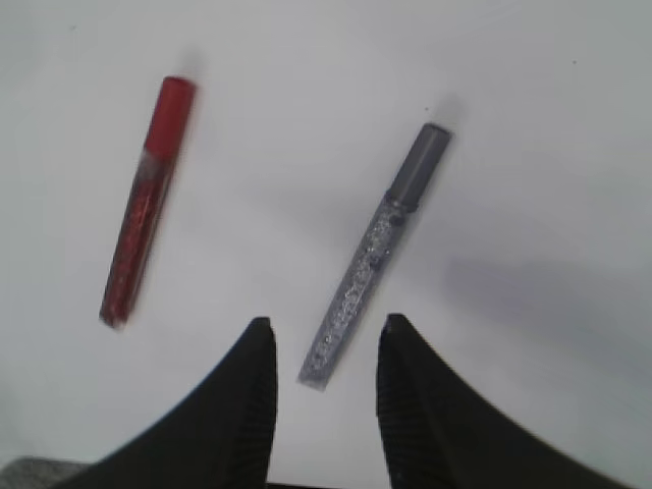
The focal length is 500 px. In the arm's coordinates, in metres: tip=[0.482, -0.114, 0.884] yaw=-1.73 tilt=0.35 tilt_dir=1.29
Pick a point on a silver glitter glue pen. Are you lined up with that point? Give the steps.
Silver glitter glue pen: at (377, 250)
Going straight down, the gripper lands at: (392, 214)
Gap right in the picture ≈ -0.005 m
Gap up in the picture ≈ -0.014 m
Picture right, in the arm's axes = (cos(yaw), sin(yaw)) = (cos(-1.73), sin(-1.73)) = (-0.159, -0.987)
Picture up, in the arm's axes = (-sin(yaw), cos(yaw)) = (0.987, -0.159)
Move = gap right × picture right + gap up × picture up = -0.005 × (-0.159, -0.987) + (-0.014) × (0.987, -0.159) = (-0.013, 0.007) m
Goal = tip + move = (0.482, -0.114) + (-0.013, 0.007) = (0.469, -0.107) m
Length of the move = √((-0.013)² + 0.007²) = 0.015 m
Lined up (within 0.02 m)? 0.015 < 0.02, so yes
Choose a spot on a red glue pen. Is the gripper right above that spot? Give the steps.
Red glue pen: at (148, 200)
Going straight down, the gripper lands at: (392, 214)
Gap right in the picture ≈ -0.111 m
Gap up in the picture ≈ -0.006 m, after correcting for the viewing angle (in raw pixels, the point is above the landing spot)
Picture right, in the arm's axes = (cos(yaw), sin(yaw)) = (cos(-1.73), sin(-1.73)) = (-0.159, -0.987)
Picture up, in the arm's axes = (-sin(yaw), cos(yaw)) = (0.987, -0.159)
Move = gap right × picture right + gap up × picture up = -0.111 × (-0.159, -0.987) + (-0.006) × (0.987, -0.159) = (0.012, 0.111) m
Goal = tip + move = (0.482, -0.114) + (0.012, 0.111) = (0.494, -0.003) m
Length of the move = √(0.012² + 0.111²) = 0.112 m
Lined up (within 0.02 m)? 0.112 ≥ 0.02, so no
